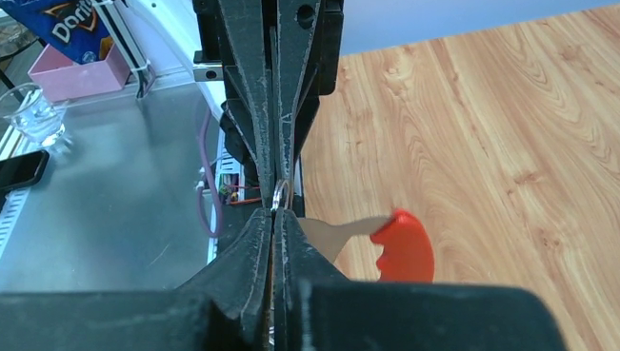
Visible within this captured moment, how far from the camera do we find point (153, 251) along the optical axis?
0.55m

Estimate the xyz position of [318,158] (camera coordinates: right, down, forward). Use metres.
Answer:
(0.011, -0.026, 0.610)

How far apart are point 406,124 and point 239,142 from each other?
27.3 centimetres

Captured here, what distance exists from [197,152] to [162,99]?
0.18m

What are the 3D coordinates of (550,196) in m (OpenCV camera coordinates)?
(0.288, 0.025, 0.518)

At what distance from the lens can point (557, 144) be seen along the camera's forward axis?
562mm

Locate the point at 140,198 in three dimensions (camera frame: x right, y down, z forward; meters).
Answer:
(-0.262, 0.035, 0.608)

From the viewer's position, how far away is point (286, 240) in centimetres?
11.1

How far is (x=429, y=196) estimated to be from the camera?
54.3cm

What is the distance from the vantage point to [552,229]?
1.612ft

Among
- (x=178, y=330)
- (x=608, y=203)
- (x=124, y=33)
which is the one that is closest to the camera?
(x=178, y=330)

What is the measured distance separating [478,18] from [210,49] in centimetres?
69.3

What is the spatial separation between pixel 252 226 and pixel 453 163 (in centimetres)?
49.3

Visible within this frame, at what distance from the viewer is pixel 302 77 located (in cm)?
17.1

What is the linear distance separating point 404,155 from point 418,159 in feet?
0.07

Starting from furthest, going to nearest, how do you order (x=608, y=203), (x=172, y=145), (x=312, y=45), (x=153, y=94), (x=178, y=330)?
(x=153, y=94) → (x=172, y=145) → (x=608, y=203) → (x=312, y=45) → (x=178, y=330)

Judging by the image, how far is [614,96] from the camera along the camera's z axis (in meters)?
0.60

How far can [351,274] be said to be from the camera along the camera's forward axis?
49.1 cm

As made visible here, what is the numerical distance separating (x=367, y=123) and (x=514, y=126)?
0.20 metres

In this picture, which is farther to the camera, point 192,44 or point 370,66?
point 370,66

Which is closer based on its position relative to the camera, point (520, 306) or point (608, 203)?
point (520, 306)

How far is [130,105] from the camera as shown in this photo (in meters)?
0.76

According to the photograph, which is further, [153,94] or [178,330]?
[153,94]
